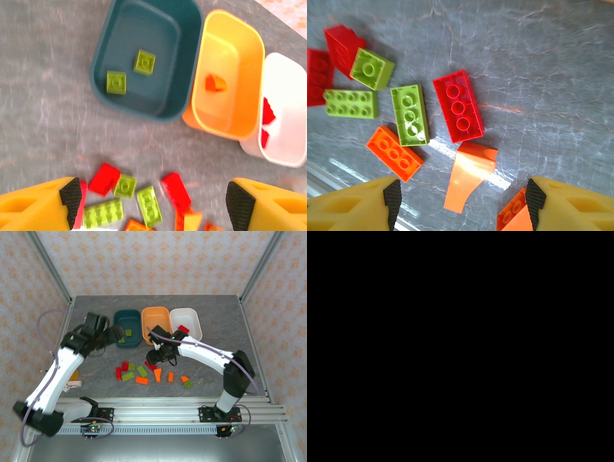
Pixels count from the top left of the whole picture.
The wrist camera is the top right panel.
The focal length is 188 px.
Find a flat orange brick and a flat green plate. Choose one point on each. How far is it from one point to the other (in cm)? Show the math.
Flat orange brick: at (394, 154), depth ~ 21.6 cm
Flat green plate: at (350, 103), depth ~ 21.5 cm
Difference in the image plane ~ 7.8 cm
Depth difference = 21.6 - 21.5 = 0.1 cm
Straight-line distance = sqrt(difference in the image plane**2 + depth difference**2) = sqrt(7.8**2 + 0.1**2) = 7.8 cm
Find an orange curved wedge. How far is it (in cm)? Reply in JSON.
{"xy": [470, 173], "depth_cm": 17.4}
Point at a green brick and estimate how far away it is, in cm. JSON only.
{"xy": [410, 115], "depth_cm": 20.4}
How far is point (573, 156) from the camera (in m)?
0.183
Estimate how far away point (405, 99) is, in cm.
20.1
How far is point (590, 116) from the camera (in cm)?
17.4
